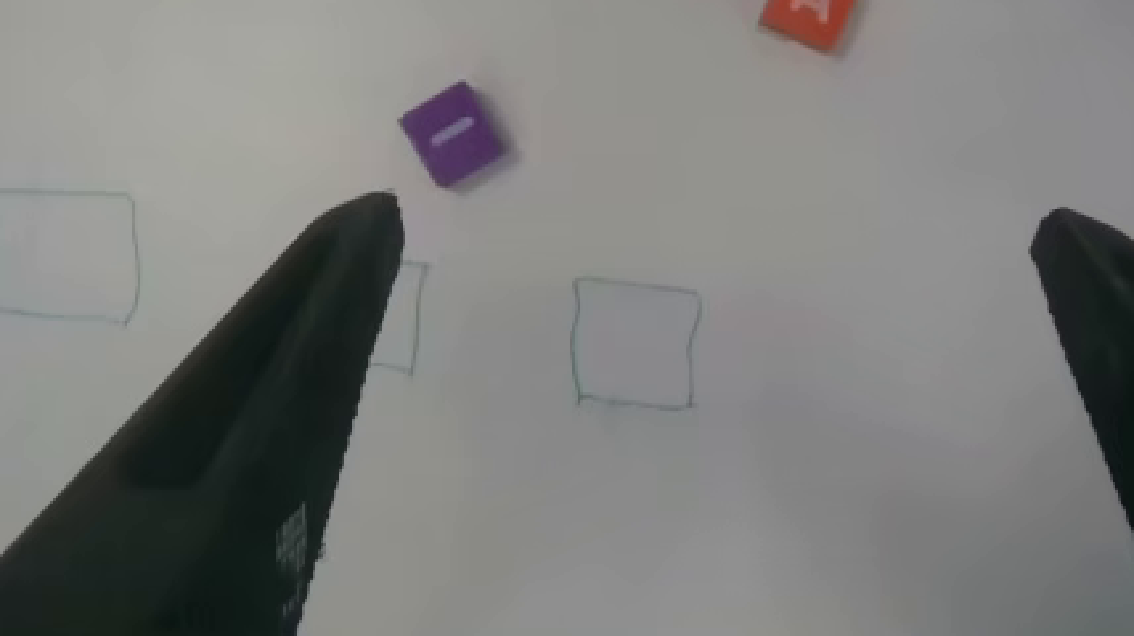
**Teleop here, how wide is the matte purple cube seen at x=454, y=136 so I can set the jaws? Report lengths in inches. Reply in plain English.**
Something like 1.1 inches.

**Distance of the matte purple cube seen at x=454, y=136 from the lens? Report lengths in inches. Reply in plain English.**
It's roughly 12.8 inches from the lens.

